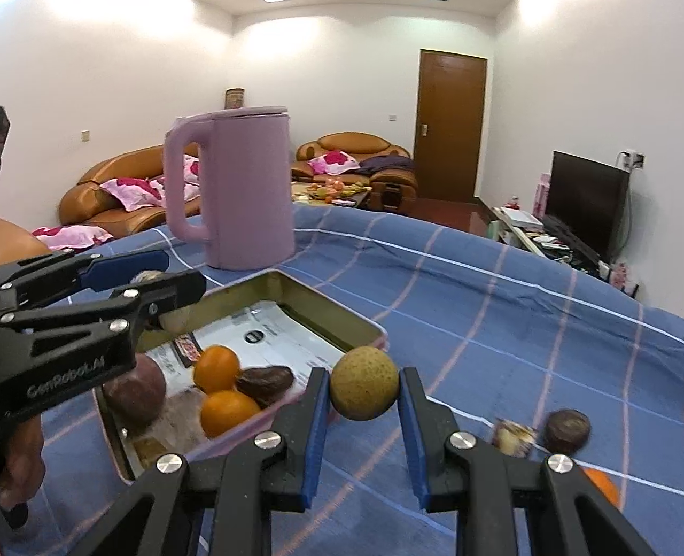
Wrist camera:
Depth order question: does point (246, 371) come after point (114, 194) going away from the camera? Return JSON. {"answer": false}
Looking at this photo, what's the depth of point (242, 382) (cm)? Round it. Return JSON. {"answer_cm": 21}
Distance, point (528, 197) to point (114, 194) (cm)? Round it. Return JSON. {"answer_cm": 332}
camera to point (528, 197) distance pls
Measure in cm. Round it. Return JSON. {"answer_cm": 248}
